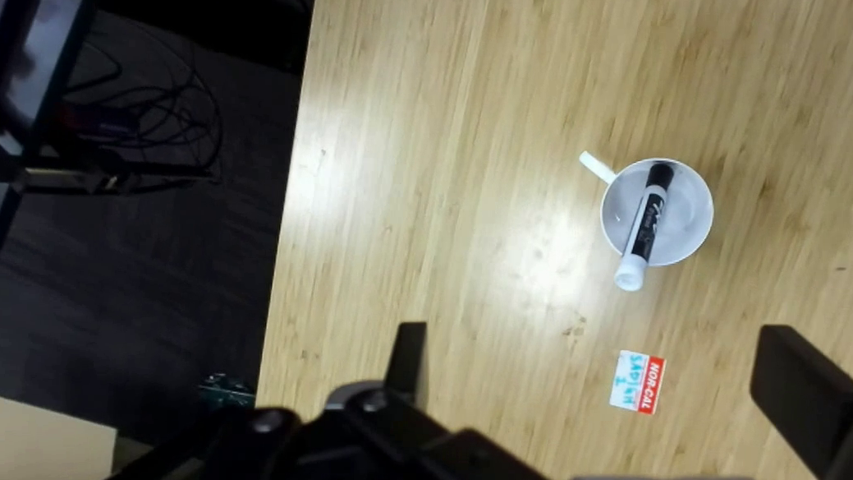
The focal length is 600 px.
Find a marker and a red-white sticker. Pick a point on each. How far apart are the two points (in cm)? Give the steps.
Marker: pixel (630, 274), depth ~ 38.7 cm
Red-white sticker: pixel (640, 369), depth ~ 50.7 cm
Gap across the image ~ 8.9 cm
Depth gap = 50.7 - 38.7 = 12.0 cm
Straight-line distance = sqrt(gap across the image**2 + depth gap**2) = sqrt(8.9**2 + 12.0**2) = 14.9 cm
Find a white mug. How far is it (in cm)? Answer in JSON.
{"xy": [684, 225], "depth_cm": 43.7}
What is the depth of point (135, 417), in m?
1.534
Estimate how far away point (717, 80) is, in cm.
45.4
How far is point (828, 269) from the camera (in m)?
0.458
